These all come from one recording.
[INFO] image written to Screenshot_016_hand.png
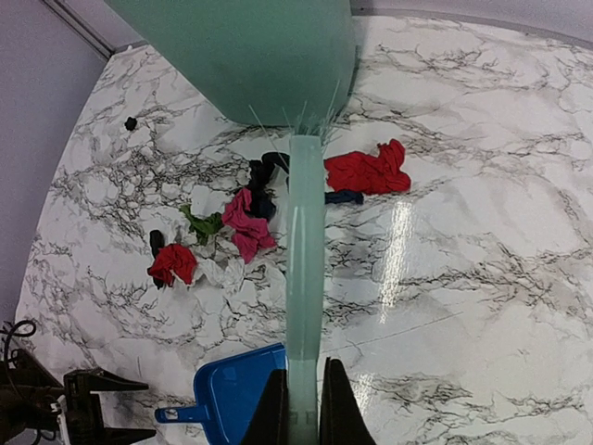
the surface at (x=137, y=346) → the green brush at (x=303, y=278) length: 399 mm.
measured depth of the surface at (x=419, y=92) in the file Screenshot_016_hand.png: 358 mm.
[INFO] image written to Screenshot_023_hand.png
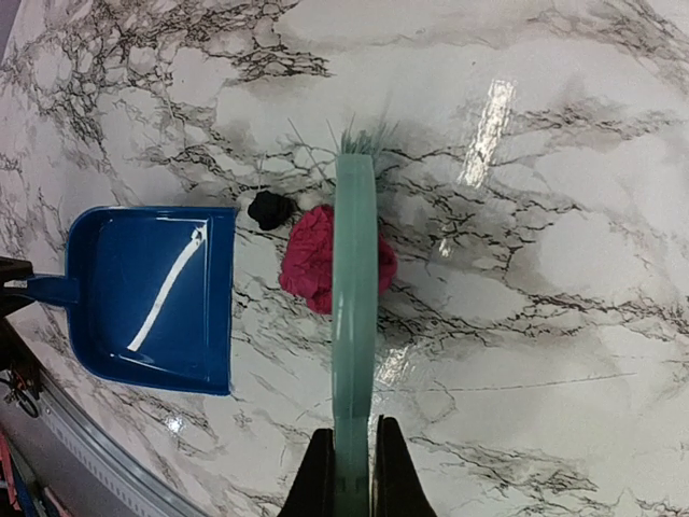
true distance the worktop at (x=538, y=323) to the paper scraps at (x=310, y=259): 125 mm.
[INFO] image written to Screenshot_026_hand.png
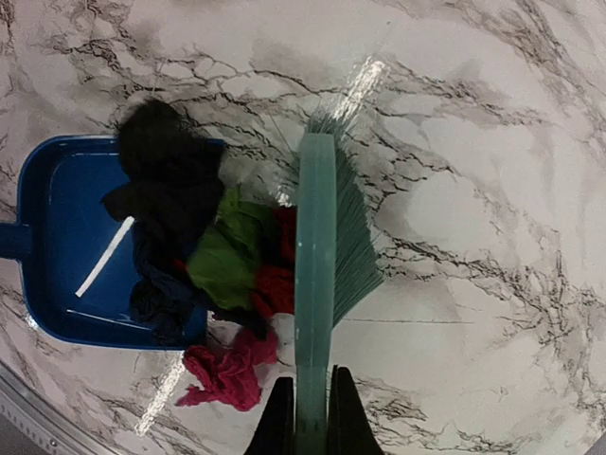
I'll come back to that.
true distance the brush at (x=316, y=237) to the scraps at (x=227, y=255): 82 mm.
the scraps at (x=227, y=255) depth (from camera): 151 mm.
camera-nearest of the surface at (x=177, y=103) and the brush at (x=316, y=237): The brush at (x=316, y=237).
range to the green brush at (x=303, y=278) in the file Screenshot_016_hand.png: 78 mm.
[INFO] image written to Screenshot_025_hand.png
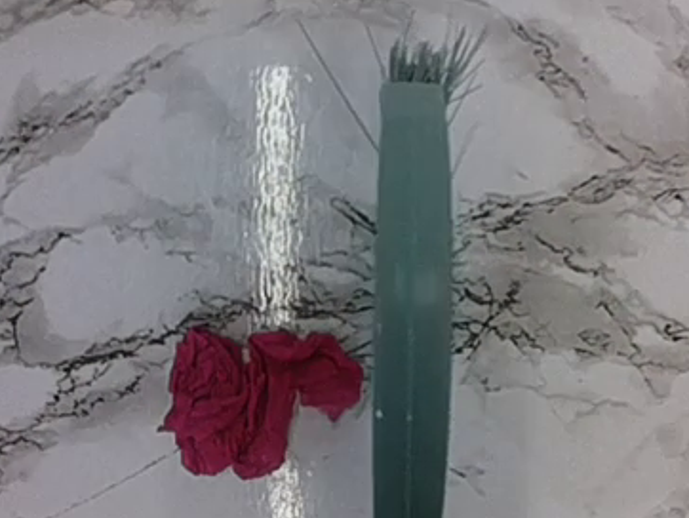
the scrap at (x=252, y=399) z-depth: 241 mm.
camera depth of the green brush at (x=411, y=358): 78 mm.
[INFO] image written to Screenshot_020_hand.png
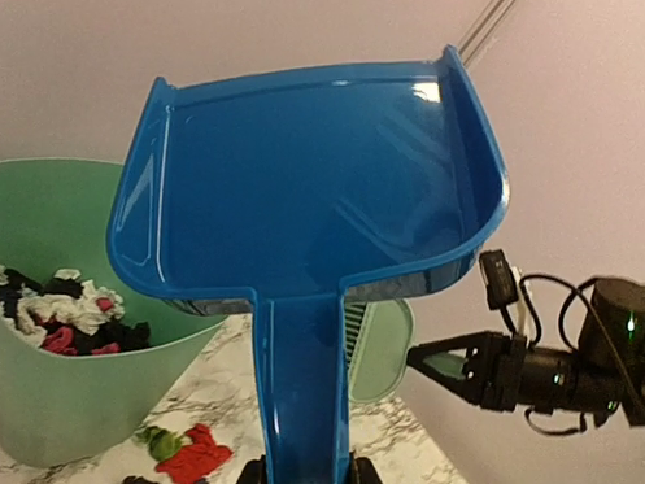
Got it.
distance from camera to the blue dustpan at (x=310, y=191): 144 mm.
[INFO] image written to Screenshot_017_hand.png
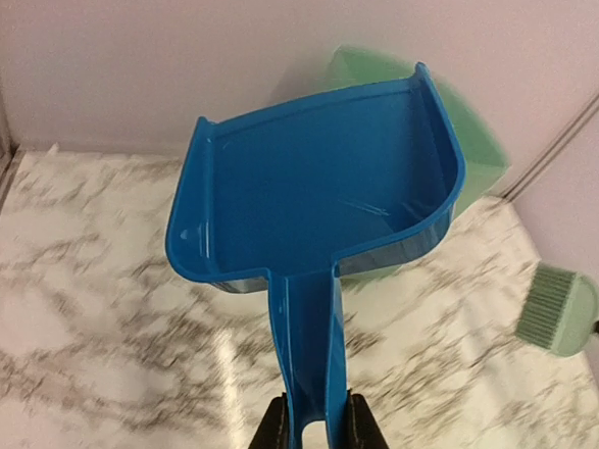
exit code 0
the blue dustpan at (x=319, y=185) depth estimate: 143 mm.
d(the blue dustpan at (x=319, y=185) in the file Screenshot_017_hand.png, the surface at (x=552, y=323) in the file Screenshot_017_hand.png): 429 mm.
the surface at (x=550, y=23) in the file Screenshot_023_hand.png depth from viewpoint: 147 mm.
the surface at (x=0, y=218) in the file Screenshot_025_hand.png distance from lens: 242 mm.
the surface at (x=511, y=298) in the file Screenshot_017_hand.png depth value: 598 mm.
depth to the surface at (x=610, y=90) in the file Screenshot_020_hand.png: 612 mm.
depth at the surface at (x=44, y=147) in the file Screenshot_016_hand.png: 588 mm.
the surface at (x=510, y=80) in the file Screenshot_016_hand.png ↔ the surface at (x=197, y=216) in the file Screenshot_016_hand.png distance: 454 mm.
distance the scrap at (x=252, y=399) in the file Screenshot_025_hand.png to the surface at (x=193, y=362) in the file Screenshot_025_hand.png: 26 mm.
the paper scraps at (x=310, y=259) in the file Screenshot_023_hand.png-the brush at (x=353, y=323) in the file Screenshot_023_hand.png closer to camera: The brush.
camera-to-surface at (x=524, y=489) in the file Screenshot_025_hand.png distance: 245 mm.
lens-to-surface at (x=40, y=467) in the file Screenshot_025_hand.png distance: 238 mm.
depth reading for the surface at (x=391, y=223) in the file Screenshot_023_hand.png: 192 mm.
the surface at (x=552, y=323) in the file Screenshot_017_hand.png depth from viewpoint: 366 mm.
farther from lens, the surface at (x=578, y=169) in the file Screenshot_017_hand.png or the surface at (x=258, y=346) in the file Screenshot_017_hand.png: The surface at (x=578, y=169) in the file Screenshot_017_hand.png.
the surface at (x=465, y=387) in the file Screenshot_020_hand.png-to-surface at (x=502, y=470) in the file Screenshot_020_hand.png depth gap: 379 mm.
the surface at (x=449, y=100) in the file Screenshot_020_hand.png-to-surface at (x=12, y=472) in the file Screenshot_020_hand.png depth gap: 179 mm.
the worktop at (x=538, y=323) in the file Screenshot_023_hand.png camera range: 172 mm.
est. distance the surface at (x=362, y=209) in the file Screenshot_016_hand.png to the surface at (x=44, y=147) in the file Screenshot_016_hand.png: 717 mm.
